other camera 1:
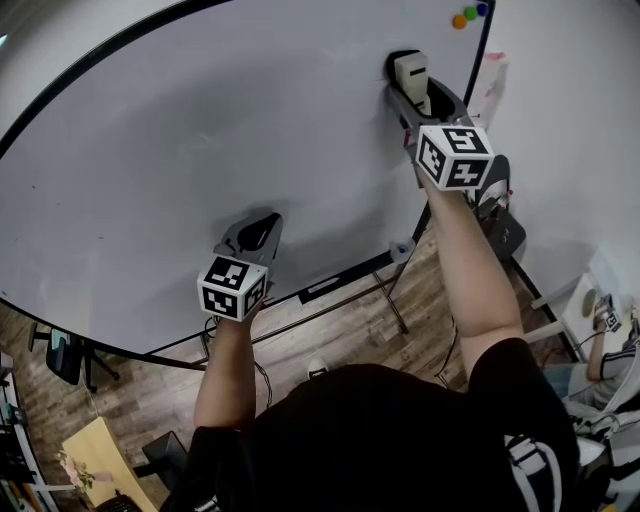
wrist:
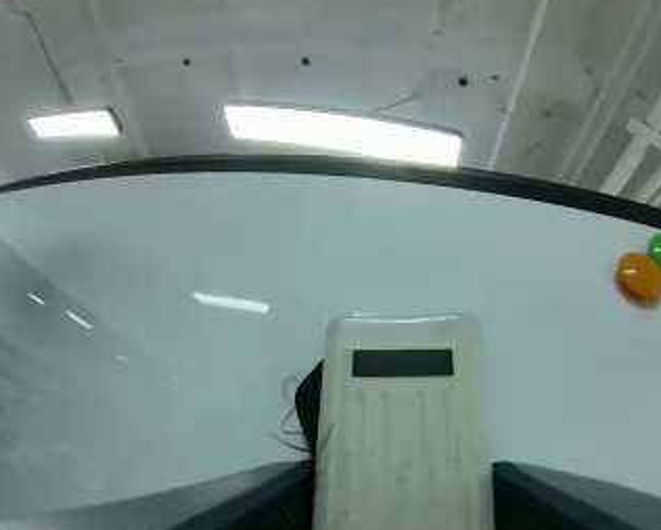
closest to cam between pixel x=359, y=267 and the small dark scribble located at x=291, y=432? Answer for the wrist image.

The small dark scribble located at x=291, y=432.

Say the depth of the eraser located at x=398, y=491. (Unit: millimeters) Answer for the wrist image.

74 millimetres.

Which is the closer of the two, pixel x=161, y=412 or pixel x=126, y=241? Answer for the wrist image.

Pixel x=161, y=412.

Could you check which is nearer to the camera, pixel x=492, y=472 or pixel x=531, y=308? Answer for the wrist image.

Pixel x=492, y=472.

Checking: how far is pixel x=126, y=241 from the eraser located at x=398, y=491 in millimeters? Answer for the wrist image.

251 millimetres.

